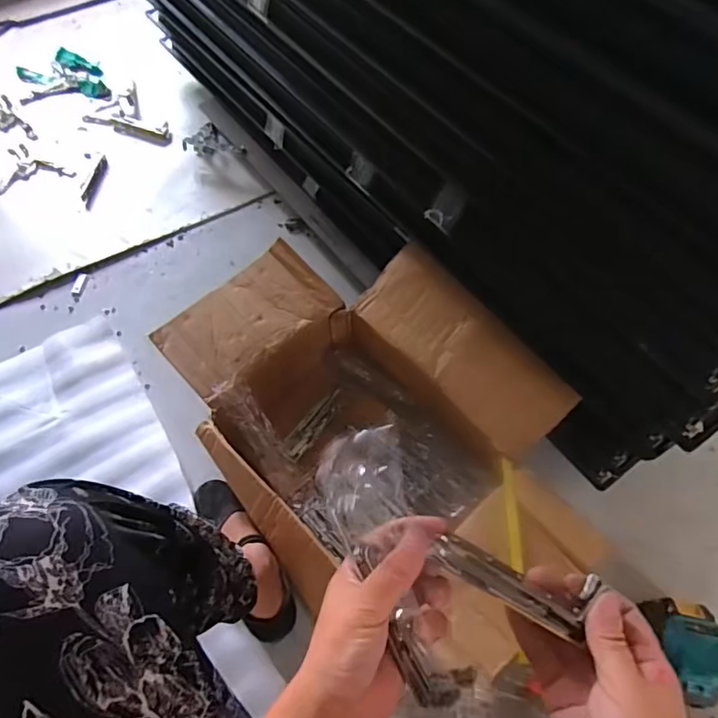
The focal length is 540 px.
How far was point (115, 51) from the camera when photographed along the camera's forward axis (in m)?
1.406

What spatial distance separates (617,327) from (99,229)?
0.987 metres

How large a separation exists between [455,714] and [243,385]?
51.0 centimetres

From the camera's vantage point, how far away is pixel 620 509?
33.70 inches

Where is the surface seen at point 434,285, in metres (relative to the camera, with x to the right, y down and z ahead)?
(0.113, -0.109, 0.824)

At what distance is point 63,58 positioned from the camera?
137.5 cm

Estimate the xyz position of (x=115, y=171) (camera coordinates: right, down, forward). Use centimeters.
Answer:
(-53.8, -41.2, 119.0)

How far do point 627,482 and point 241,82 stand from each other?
3.266ft

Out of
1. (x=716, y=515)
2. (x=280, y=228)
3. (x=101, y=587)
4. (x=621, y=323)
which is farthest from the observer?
(x=280, y=228)

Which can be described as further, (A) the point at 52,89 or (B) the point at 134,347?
(A) the point at 52,89

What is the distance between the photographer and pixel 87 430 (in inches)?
34.27

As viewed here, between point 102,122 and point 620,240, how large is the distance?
121.1 centimetres

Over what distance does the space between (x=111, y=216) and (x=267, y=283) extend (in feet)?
1.664

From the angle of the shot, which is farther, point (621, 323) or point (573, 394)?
point (573, 394)

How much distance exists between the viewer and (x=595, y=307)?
0.585m

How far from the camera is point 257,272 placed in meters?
0.856

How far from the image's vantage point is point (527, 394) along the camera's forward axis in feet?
2.436

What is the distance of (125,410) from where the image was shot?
0.896m

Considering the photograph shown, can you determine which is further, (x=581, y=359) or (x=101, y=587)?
(x=581, y=359)

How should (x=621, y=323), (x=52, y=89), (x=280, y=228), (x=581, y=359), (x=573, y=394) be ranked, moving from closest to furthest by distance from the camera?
(x=621, y=323) → (x=581, y=359) → (x=573, y=394) → (x=280, y=228) → (x=52, y=89)

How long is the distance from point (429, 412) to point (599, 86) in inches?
19.08

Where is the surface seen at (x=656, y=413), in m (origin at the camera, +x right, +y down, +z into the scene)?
(0.315, 0.059, 0.587)

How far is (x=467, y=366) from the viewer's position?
0.782 meters
